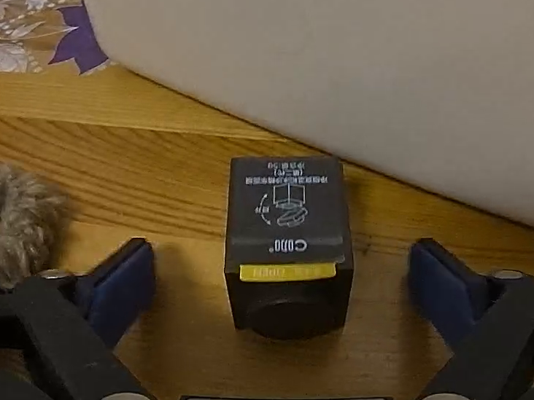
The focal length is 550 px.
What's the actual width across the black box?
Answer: approximately 32 millimeters
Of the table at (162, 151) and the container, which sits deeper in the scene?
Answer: the table
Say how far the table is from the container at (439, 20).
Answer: approximately 119 millimeters
